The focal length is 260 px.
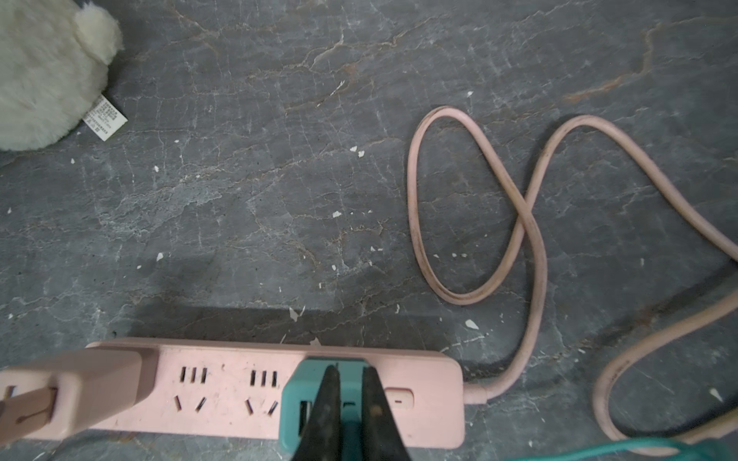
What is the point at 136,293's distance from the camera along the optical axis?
19.1cm

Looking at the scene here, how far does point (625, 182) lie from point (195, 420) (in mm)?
338

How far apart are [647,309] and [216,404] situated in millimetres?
294

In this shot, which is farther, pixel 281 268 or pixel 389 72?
pixel 389 72

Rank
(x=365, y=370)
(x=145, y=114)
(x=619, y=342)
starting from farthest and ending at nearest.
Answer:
1. (x=145, y=114)
2. (x=619, y=342)
3. (x=365, y=370)

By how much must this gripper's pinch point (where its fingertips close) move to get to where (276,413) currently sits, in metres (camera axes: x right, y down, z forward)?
(-0.046, 0.047, 0.053)

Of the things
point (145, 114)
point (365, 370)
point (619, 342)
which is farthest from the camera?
point (145, 114)

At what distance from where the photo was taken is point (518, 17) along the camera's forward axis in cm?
23.5

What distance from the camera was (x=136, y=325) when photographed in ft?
0.610

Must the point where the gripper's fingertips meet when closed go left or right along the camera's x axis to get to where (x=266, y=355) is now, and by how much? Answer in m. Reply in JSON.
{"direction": "left", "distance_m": 0.054}

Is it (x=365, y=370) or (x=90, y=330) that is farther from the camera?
(x=90, y=330)

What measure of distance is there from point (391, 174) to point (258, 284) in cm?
12.8

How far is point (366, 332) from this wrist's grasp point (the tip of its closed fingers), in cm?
9.0

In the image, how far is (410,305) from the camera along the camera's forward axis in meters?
0.186

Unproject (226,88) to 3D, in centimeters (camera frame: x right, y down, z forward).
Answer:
(-11.1, -11.5, 22.4)

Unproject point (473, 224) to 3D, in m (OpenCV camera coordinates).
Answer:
(0.090, -0.005, 0.197)

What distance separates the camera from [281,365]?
154 mm

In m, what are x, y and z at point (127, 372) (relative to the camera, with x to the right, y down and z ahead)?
(-0.118, 0.069, 0.134)

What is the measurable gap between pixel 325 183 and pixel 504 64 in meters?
0.185

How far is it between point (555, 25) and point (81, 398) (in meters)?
0.405

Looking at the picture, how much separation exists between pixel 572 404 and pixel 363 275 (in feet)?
0.525

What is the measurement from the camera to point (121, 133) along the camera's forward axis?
0.710ft

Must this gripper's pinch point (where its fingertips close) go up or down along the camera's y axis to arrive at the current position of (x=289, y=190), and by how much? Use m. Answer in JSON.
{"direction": "up", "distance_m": 0.081}

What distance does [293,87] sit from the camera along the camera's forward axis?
8.77 inches

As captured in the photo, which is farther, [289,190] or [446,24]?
[446,24]

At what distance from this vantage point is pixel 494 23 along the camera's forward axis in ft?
0.768

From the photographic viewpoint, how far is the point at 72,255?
197mm
